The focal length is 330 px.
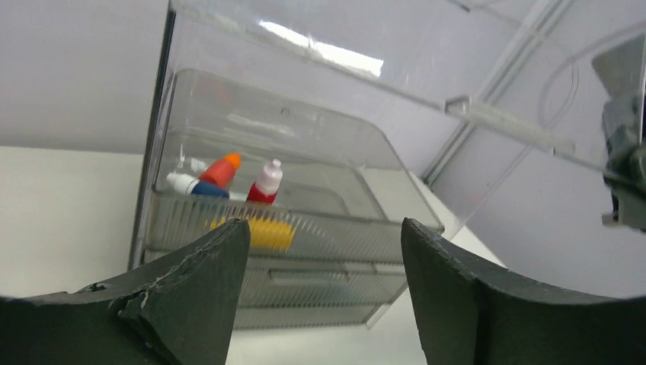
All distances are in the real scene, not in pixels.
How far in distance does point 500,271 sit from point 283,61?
1.458ft

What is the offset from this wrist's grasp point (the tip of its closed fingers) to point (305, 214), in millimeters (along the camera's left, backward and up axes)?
(14, -89, -3)

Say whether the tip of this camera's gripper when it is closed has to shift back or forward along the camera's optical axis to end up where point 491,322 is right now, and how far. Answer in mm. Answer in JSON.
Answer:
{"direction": "back", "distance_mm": 82}

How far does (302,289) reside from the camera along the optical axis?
0.942 feet

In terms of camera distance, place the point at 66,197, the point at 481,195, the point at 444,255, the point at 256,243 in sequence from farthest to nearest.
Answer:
the point at 481,195, the point at 66,197, the point at 256,243, the point at 444,255

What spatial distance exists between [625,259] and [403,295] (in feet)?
1.362

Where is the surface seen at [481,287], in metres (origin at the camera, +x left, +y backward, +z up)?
(-0.035, -0.074, -0.023)

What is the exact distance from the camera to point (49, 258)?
289 mm

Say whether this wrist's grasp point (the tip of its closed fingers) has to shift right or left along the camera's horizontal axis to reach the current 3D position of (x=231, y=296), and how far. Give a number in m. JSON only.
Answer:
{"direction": "left", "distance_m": 0.034}

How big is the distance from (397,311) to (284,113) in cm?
27.8

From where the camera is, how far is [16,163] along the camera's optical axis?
35.6 centimetres

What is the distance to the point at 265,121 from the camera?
0.372 m

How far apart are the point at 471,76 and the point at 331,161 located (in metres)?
0.402

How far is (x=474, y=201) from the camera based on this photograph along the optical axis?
756mm

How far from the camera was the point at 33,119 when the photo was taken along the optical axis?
372 mm

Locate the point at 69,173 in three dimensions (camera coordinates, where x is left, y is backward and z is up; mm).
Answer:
(297, -375, 14)

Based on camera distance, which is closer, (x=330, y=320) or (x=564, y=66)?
(x=330, y=320)

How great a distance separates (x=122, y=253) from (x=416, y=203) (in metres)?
0.293

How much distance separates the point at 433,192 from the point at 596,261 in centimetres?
35.3

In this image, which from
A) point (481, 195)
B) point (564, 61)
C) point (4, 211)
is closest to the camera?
point (4, 211)

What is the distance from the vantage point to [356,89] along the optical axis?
0.563m

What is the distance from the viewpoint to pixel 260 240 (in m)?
0.241

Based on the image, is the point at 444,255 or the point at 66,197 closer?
the point at 444,255

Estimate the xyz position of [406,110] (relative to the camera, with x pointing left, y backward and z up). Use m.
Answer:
(-0.156, -0.654, 0.149)

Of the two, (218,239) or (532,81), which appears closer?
(218,239)

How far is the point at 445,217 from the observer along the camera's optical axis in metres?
0.681

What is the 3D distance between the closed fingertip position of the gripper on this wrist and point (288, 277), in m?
0.136
